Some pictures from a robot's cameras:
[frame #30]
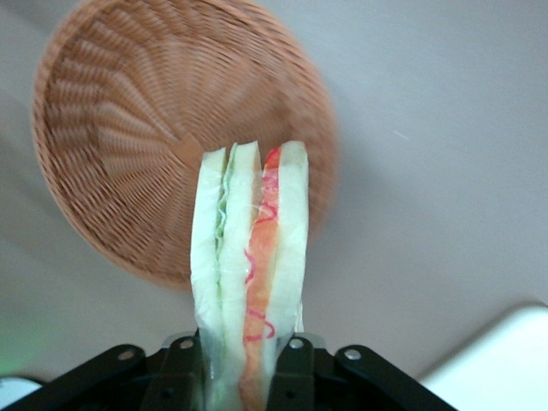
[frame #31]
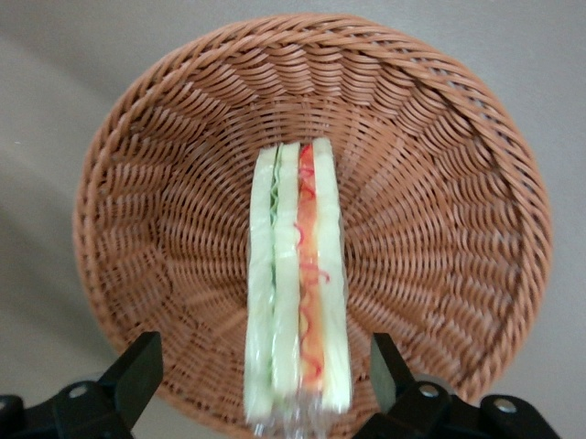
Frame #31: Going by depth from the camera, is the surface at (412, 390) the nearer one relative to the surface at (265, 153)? yes
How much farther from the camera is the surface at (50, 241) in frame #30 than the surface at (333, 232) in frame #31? 9.5 in
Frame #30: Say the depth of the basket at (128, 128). 13.7 in
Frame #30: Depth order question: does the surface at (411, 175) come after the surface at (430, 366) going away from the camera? no
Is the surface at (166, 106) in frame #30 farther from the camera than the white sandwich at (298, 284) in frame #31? yes
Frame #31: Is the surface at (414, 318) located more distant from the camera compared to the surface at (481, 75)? yes
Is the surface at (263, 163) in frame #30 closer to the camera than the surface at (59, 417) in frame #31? no
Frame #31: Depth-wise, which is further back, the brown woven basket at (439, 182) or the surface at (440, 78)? the brown woven basket at (439, 182)
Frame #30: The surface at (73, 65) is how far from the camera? 11.9 in
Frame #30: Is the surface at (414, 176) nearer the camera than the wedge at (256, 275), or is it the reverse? the wedge at (256, 275)
